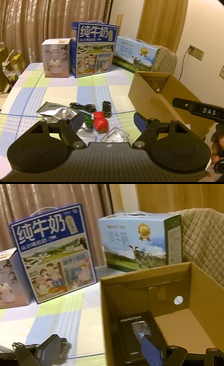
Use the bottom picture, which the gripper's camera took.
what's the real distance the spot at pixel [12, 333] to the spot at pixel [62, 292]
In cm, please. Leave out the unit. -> 21.4
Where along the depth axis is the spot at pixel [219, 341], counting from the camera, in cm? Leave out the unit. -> 29.2
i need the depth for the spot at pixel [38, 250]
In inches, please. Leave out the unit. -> 20.1
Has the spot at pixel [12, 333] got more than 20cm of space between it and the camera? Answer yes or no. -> Yes
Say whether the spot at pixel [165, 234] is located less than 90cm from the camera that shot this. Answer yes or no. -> Yes
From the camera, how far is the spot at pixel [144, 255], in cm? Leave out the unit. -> 57.9
